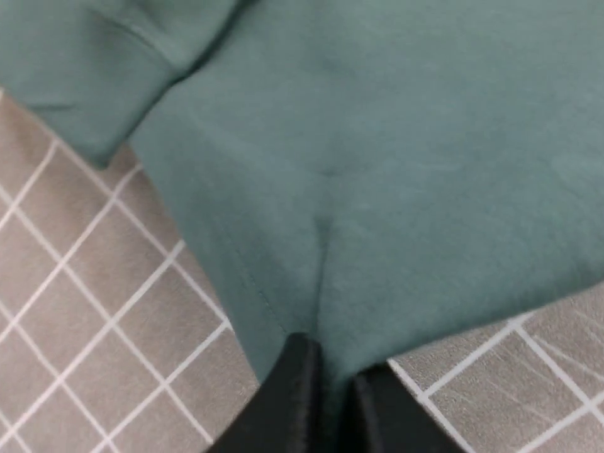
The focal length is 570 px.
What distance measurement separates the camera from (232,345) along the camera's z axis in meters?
0.265

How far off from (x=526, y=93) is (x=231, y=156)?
0.100 meters

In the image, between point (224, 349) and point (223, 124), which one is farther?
point (224, 349)

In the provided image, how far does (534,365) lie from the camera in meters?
0.218

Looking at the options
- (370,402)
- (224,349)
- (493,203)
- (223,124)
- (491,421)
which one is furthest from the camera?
(224,349)

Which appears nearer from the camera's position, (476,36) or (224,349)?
(476,36)

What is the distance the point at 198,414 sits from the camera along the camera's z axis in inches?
10.87

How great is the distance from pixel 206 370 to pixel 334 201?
0.418 ft

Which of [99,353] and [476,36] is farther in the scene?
[99,353]

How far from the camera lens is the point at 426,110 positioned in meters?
0.187

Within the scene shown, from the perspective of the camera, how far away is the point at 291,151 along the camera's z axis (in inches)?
7.66

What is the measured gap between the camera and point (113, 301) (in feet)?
0.938

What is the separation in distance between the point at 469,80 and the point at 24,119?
220 millimetres

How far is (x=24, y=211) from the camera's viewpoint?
0.299 metres

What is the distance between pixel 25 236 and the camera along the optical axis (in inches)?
11.83

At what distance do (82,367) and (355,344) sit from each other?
232mm

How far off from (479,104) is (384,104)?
0.101 ft

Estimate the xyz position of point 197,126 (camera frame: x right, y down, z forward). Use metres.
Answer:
(-0.037, -0.036, 0.205)

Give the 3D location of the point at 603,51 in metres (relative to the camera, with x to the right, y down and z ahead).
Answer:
(0.096, -0.056, 0.180)

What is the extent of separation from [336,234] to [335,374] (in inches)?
3.41

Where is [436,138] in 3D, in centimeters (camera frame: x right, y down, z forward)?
(4.4, -2.9, 18.5)

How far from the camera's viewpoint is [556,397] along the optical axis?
0.712 feet

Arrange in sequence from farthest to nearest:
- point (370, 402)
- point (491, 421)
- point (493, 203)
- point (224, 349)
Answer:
point (224, 349) → point (491, 421) → point (493, 203) → point (370, 402)
